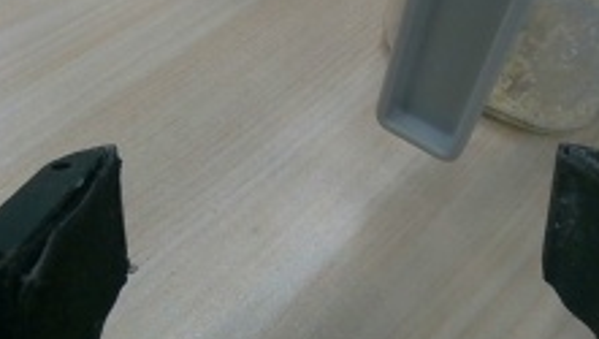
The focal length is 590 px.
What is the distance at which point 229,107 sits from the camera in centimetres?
16.8

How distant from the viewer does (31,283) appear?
0.215ft

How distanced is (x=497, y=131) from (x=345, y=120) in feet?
0.141

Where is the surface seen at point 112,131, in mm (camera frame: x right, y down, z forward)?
(-52, -11, 161)

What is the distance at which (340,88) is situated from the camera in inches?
6.86

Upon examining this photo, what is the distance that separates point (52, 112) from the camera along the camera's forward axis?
0.537 feet

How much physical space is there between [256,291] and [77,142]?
65 mm

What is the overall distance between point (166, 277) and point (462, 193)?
0.256ft

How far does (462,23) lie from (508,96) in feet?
0.172

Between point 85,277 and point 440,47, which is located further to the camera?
point 440,47

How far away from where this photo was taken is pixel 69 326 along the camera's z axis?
0.076m

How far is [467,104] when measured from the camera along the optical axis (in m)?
0.122

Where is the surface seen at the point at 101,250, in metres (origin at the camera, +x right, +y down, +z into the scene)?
(-0.029, 0.012, 0.088)

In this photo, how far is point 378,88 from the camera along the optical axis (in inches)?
6.88

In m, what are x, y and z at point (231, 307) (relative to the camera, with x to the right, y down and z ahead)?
(-0.015, 0.031, 0.136)

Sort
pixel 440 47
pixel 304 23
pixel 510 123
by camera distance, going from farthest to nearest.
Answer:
pixel 304 23 > pixel 510 123 > pixel 440 47

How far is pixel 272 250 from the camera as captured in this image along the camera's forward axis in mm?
144

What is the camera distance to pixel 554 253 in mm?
97

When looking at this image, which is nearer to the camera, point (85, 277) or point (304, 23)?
point (85, 277)

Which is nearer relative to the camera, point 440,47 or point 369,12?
point 440,47

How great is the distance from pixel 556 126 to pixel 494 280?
49mm

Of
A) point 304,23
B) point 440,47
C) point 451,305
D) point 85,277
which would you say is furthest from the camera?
point 304,23

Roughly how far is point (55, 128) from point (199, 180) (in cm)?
4.4
